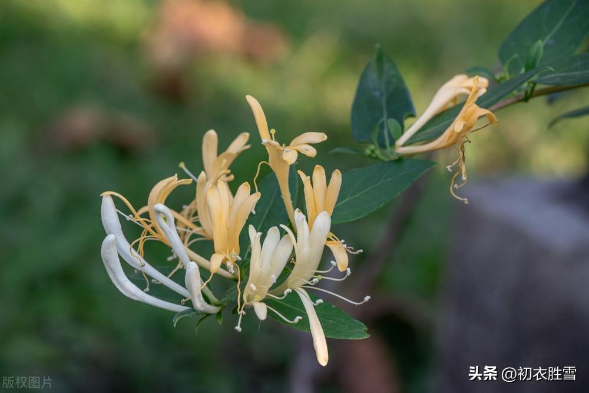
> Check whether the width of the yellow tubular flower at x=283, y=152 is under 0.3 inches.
No.
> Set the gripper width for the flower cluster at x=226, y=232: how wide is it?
About 2.9 inches across.
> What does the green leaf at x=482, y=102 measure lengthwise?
It comes to about 2.0 inches.
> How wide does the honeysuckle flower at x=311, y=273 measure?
0.9 inches or so.
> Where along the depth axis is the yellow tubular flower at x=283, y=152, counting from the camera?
11.5 inches or so.
